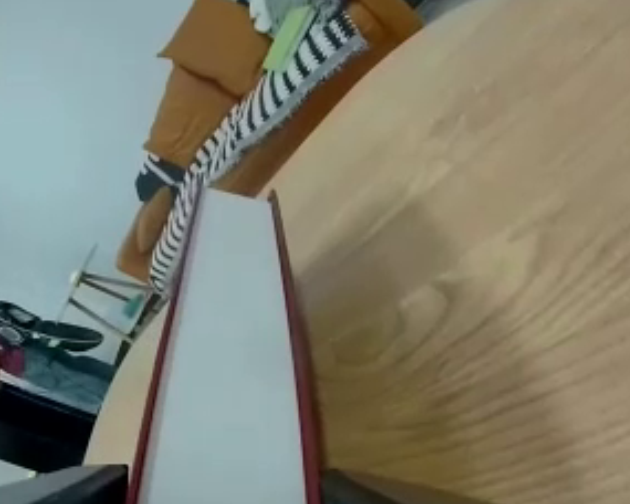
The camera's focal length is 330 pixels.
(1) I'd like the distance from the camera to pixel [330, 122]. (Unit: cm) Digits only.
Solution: 37.0
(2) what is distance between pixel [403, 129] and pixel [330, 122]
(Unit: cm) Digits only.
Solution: 14.0
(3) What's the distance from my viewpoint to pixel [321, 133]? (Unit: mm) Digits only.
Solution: 374
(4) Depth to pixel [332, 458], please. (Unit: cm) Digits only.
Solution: 14.4
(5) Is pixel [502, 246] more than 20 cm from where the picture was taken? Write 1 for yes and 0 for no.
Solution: 0
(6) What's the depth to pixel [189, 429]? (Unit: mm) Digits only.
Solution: 84
